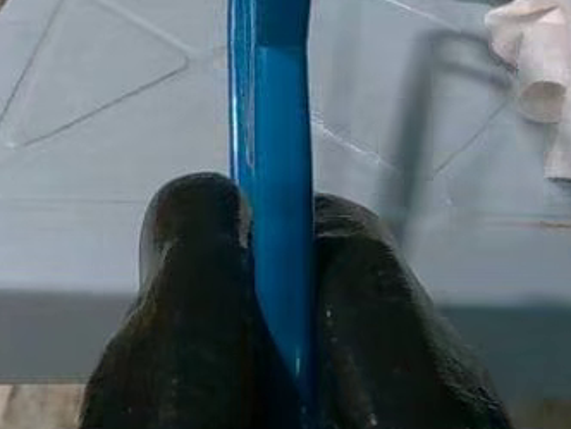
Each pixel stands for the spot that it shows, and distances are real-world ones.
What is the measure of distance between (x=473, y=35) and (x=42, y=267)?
0.731 ft

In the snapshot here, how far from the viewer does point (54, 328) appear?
191 millimetres

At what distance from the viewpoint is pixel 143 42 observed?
0.291m

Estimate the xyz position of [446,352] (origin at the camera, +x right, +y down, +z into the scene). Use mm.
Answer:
(14, 13, 66)

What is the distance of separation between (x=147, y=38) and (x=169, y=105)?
0.192 feet

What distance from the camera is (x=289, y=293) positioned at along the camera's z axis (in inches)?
2.73

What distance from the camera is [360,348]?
65 millimetres

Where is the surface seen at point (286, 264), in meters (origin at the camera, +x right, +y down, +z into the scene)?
(0.000, 0.005, 0.070)

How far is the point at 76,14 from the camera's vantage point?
310 millimetres

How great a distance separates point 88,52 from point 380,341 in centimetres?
24.7

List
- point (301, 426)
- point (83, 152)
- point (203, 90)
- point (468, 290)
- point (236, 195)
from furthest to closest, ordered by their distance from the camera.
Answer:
point (203, 90)
point (83, 152)
point (468, 290)
point (236, 195)
point (301, 426)

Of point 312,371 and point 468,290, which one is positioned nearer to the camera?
point 312,371

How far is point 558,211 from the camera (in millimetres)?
222

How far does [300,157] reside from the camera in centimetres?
7.3

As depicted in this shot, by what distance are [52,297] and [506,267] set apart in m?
0.125

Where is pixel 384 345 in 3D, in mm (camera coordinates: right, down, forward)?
(9, 12, 65)

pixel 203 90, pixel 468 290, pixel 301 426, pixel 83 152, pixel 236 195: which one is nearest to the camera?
pixel 301 426

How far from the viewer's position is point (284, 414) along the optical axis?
67 mm

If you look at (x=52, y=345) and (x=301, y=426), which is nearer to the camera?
(x=301, y=426)

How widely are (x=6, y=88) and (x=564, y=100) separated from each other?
0.197 metres

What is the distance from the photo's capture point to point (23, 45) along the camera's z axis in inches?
11.14

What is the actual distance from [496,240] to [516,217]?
0.56 inches

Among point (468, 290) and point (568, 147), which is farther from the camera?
point (568, 147)
